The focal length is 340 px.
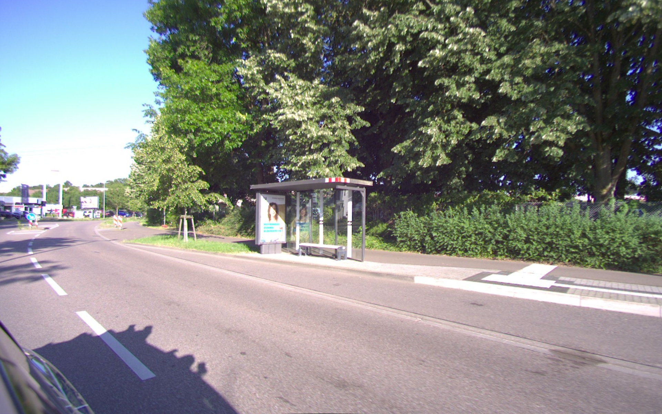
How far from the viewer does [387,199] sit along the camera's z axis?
1572cm

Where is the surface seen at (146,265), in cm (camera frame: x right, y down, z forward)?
(-562, 181, 1078)

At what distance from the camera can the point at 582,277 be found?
756 centimetres

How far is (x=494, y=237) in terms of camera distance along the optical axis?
35.4 ft

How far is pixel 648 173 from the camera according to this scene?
13359 millimetres

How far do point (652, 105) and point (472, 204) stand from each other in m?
6.16

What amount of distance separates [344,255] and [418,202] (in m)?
4.08

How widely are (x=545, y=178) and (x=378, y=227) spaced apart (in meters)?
7.62

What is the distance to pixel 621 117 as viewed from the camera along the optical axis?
10.6 m

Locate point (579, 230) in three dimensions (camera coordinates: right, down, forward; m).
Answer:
(6.88, 0.65, 9.34)

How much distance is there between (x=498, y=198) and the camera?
484 inches

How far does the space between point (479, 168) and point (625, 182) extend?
4.92m

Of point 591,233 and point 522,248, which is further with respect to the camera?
point 522,248

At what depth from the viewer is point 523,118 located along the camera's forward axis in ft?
31.0

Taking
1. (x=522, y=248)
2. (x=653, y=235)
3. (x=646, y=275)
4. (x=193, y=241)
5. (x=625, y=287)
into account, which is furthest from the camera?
(x=193, y=241)

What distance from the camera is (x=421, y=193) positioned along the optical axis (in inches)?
641

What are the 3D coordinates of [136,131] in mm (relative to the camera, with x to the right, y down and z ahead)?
(-8009, -3040, 14523)

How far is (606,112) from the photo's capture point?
10721 millimetres

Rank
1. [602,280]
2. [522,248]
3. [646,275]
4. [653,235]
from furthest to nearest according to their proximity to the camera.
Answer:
[522,248] → [653,235] → [646,275] → [602,280]

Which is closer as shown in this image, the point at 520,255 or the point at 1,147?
the point at 520,255

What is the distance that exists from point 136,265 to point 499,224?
37.8 ft

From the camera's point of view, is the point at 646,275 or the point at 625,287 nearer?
the point at 625,287

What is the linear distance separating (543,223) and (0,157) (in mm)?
61794
